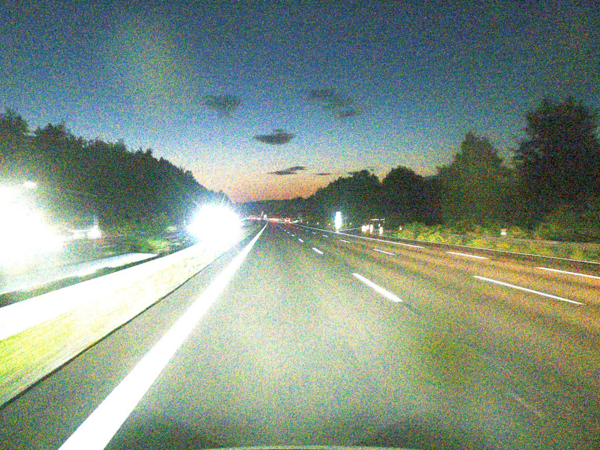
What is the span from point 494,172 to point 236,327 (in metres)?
56.5

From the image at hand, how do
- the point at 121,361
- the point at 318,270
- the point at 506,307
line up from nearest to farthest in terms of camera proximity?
the point at 121,361 < the point at 506,307 < the point at 318,270

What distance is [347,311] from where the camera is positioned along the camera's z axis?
1095cm

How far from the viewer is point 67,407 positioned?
5088 mm

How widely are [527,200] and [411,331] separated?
3778 centimetres

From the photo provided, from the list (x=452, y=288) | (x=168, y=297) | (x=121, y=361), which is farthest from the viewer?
(x=452, y=288)

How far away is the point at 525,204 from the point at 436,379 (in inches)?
1659

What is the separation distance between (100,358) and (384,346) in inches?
137

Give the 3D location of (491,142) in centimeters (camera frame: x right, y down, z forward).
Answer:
(1886, -774, 6012)

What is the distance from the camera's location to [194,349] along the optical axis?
7.36m

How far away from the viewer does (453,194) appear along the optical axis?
2431 inches

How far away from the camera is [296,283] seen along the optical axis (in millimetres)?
15939

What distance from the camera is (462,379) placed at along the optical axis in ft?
20.3

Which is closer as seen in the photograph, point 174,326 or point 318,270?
point 174,326

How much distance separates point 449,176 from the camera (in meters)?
59.8

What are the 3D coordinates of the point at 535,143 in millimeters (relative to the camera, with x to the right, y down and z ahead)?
(17122, -5665, 44486)

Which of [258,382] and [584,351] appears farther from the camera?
[584,351]

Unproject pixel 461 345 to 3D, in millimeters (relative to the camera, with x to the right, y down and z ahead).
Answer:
(2067, 1480, 7831)

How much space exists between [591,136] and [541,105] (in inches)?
185

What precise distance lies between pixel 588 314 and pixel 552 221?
29.7 meters

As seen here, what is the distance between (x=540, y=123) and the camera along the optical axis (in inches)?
1743

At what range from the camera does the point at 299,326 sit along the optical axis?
360 inches

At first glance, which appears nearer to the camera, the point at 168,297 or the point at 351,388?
the point at 351,388
